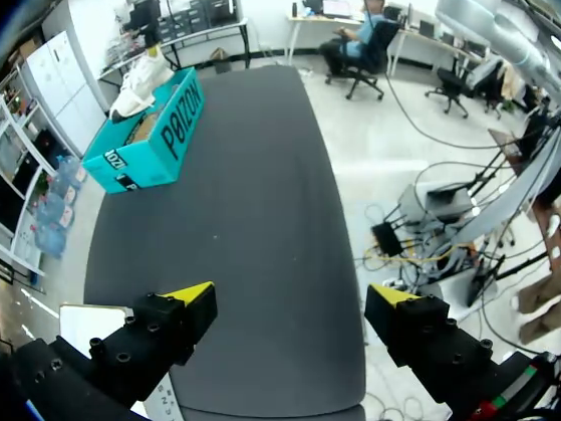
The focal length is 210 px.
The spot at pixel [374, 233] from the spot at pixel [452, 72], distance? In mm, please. 2708 millimetres
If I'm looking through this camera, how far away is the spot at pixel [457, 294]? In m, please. 0.658 metres
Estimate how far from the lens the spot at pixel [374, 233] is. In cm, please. 105.0 centimetres
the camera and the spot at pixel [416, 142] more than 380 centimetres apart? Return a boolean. false
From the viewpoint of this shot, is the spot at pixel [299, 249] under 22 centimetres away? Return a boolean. false
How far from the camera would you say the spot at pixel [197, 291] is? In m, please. 0.094 metres
